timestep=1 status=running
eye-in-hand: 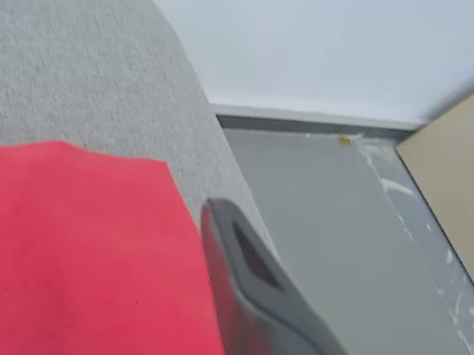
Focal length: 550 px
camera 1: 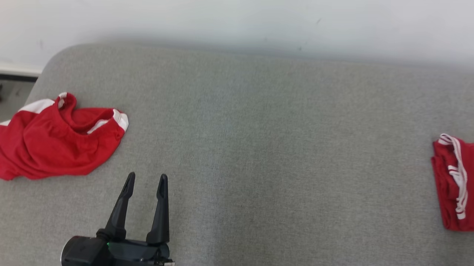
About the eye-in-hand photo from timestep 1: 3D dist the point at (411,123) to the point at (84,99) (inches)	36
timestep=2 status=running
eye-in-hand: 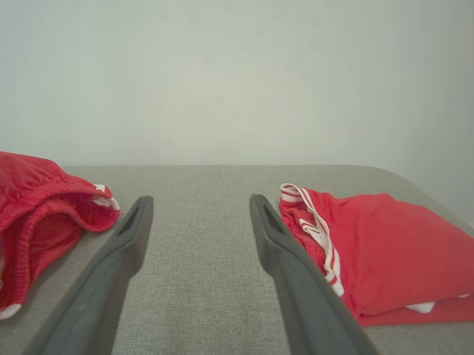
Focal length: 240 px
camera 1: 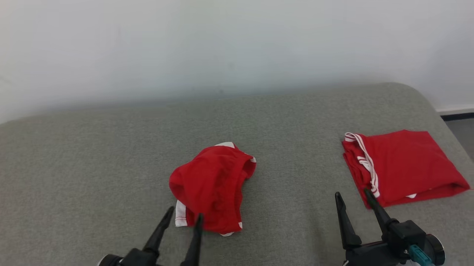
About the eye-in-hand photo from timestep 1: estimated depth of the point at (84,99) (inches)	11
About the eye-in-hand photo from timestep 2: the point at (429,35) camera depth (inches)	22
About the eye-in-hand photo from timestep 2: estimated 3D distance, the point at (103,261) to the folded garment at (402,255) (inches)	10
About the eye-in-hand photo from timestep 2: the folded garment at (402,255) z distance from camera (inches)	9
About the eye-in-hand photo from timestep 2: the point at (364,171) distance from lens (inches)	20
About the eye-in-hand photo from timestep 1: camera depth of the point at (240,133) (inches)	36
